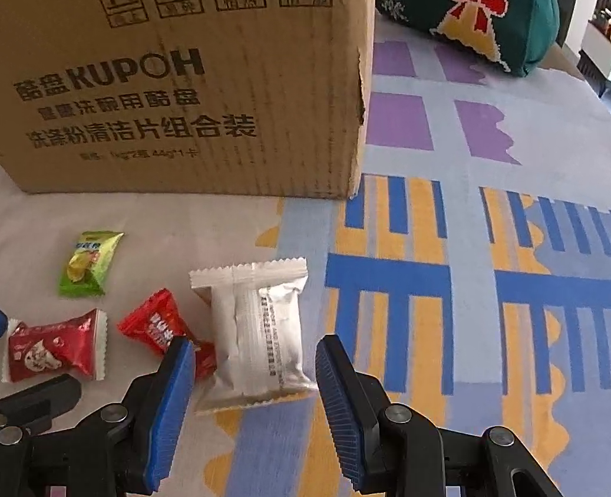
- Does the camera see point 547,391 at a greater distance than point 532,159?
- No
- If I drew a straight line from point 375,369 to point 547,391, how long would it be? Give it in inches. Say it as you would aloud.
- Three inches
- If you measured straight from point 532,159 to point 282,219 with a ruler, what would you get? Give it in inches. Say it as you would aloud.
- Seven inches
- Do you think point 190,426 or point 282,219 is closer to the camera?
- Point 190,426
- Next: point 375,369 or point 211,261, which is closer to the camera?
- Point 375,369
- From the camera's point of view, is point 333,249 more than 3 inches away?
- Yes
